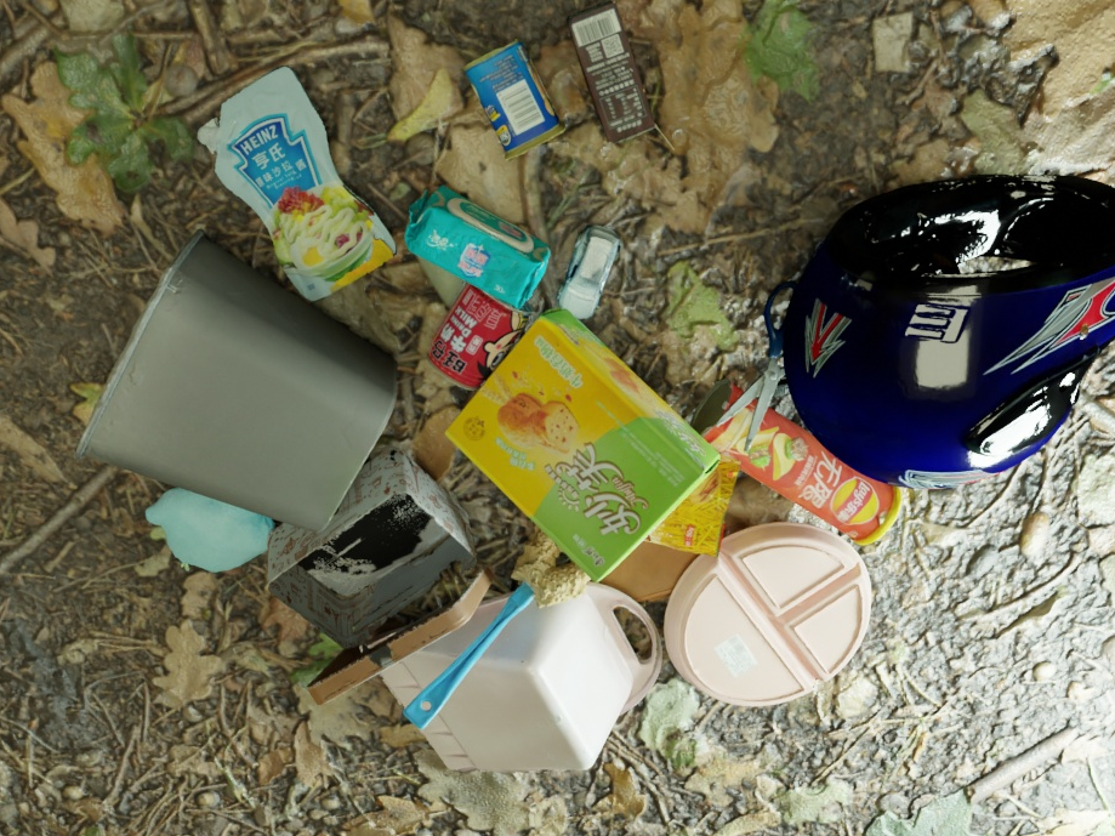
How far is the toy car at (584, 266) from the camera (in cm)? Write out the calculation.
Edges: (607, 227), (572, 315)
True size across the view ≈ 8.9 cm
Size in pixels = √((607 − 572)² + (315 − 227)²) = 95 px
Focal length ≈ 1110 px
Depth = focal length × true size / size in pixels = 1110 × 8.9 / 95 = 104.0 cm
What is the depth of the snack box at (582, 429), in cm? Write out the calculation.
Edges: (499, 365), (662, 523)
True size across the view ≈ 21.2 cm
Size in pixels = √((662 − 499)² + (523 − 365)²) = 227 px
Depth = focal length × true size / size in pixels = 1110 × 21.2 / 227 = 103.7 cm
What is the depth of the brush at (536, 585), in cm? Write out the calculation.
Edges: (555, 544), (419, 730)
True size across the view ≈ 22.3 cm
Size in pixels = √((555 − 419)² + (730 − 544)²) = 230 px
Depth = focal length × true size / size in pixels = 1110 × 22.3 / 230 = 107.6 cm
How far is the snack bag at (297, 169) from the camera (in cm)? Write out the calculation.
Edges: (238, 92), (352, 282)
True size across the view ≈ 20.1 cm
Size in pixels = √((352 − 238)² + (282 − 92)²) = 222 px
Depth = focal length × true size / size in pixels = 1110 × 20.1 / 222 = 100.5 cm
